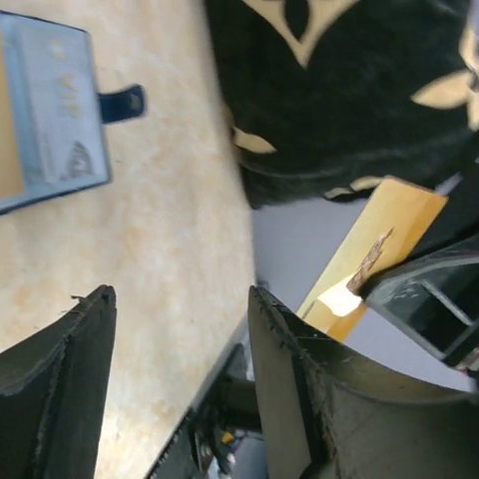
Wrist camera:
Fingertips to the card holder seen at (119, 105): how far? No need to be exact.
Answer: 20 cm.
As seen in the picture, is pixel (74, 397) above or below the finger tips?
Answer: Below.
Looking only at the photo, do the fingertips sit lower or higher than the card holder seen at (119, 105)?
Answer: Lower.
